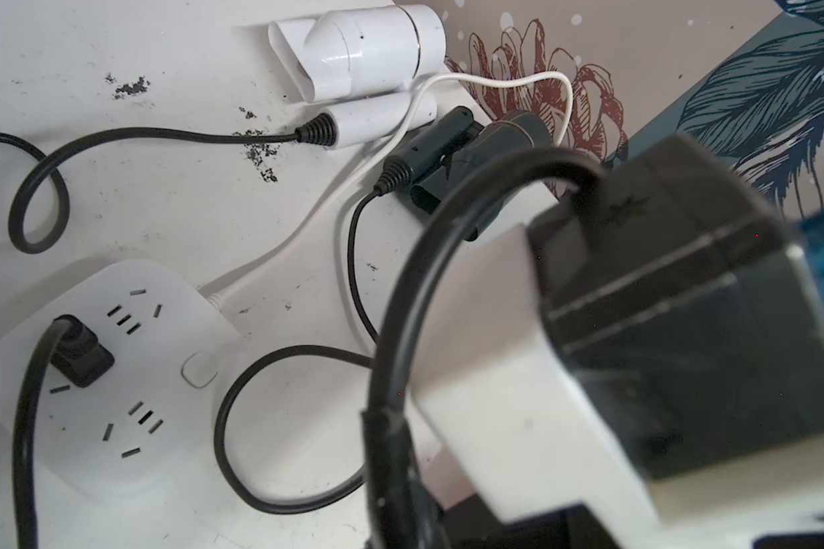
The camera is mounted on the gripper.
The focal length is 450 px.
Q: In this photo, is the white power strip on the left or the right side of the gripper?
A) left B) right
A: A)
Q: Hey, is the black plug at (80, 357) at most 4 inches away from the gripper's fingertips if you measure in a straight line?
A) No B) Yes
A: A)
